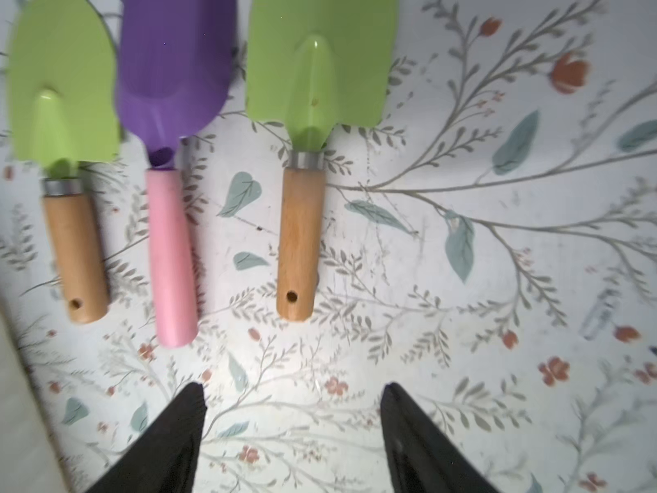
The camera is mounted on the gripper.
real distance the floral mat at x=467, y=298 to the surface at x=511, y=383	5.7 cm
the purple scoop at x=173, y=64 distance to camera	12.2 cm
how much farther the surface at x=313, y=457 is than the floral mat at x=467, y=298	3.3 cm
camera depth of the surface at x=494, y=328	17.3 cm
the surface at x=503, y=218 observed depth	15.8 cm
